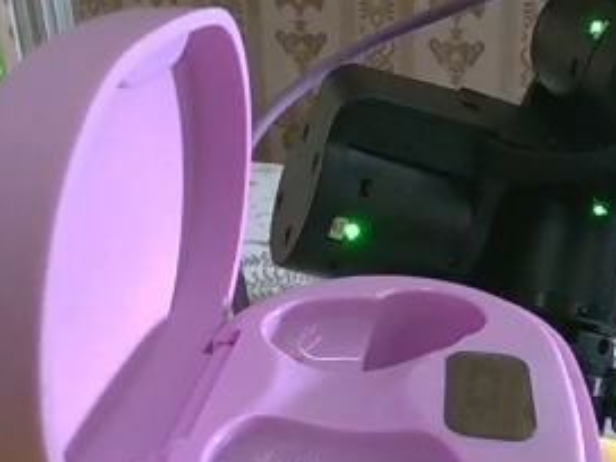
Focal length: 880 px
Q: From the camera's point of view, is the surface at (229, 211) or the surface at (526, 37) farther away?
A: The surface at (526, 37)
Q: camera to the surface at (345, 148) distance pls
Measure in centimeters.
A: 27.1 centimeters
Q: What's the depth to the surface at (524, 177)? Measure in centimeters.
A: 27.9 centimeters
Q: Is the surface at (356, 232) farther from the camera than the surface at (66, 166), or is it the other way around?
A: The surface at (356, 232)
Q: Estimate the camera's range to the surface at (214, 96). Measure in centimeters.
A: 10.3 centimeters
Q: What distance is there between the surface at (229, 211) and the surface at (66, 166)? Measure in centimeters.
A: 5.2 centimeters
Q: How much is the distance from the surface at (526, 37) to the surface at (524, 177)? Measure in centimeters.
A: 47.3 centimeters
